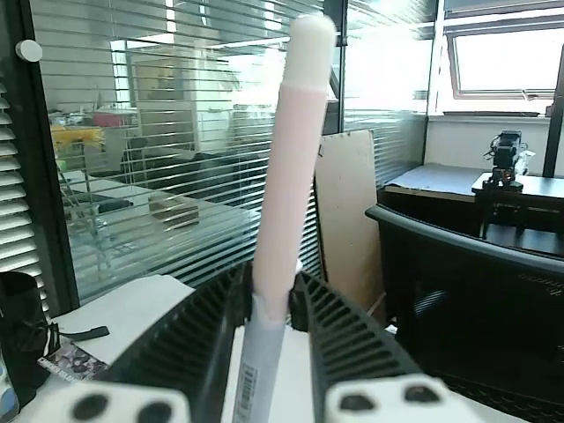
**Question:** how far between pixel (249,98) and pixel (178,218)
Report lengths in centimeters. Format: JSON
**Answer:** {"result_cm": 34.1}

**Question:** how far between pixel (526,316) and pixel (415,19)
Report lengths in centimeters. Format: JSON
**Answer:** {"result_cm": 140.0}

**Question:** how far between pixel (495,115) and pixel (442,235)
Report lengths in centimeters. Format: JSON
**Answer:** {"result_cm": 150.5}

**Question:** Is pixel (178,218) nearer to the point the photo was taken from than pixel (415,19)? Format: JSON
**Answer:** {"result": true}

